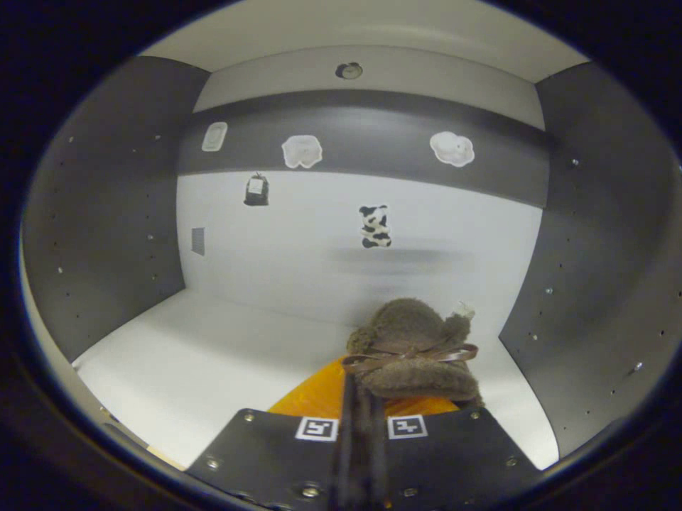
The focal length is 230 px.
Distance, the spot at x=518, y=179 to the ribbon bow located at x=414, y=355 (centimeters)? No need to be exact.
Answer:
26cm
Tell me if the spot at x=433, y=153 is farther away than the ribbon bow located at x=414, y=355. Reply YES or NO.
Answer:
YES
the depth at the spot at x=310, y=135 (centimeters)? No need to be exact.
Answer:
24cm
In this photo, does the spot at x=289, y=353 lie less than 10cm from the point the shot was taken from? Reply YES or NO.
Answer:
NO
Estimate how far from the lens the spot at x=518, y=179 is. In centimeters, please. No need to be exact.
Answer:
20cm
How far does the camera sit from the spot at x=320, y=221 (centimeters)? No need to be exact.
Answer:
27cm
